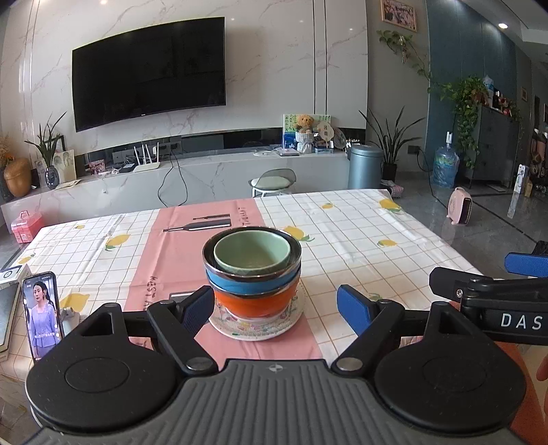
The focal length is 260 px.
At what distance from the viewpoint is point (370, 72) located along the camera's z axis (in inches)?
68.87

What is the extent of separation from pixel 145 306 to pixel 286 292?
0.24 meters

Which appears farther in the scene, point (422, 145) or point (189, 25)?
point (422, 145)

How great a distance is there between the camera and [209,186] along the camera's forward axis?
167.6 centimetres

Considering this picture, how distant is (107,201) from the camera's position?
5.078 ft

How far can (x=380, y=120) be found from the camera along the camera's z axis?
6.333ft

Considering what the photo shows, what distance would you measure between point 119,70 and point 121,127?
0.45 m

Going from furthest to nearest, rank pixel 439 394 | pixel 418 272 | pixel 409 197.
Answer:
pixel 409 197 → pixel 418 272 → pixel 439 394

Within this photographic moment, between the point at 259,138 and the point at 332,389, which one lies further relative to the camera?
the point at 259,138

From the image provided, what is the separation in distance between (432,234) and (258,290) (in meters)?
0.50

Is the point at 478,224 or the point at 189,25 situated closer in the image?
the point at 189,25

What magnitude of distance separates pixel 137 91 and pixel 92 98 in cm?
37.3

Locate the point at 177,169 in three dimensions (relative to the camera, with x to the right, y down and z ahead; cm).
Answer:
(-64.0, -39.1, 157.2)

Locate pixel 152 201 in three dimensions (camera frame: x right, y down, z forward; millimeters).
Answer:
(-846, -193, 1632)

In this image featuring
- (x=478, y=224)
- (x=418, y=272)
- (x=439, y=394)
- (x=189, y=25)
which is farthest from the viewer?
(x=478, y=224)

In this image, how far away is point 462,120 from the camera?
1.93m

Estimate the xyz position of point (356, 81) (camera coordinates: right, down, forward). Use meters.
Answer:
(0.667, -1.196, 1.751)

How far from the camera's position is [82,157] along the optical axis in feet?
5.12

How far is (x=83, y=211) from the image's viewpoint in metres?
1.52

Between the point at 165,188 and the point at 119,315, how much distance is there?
1.70 m

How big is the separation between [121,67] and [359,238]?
1.83 m

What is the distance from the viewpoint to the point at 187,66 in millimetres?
1388

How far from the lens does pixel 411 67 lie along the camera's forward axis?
1.75 m
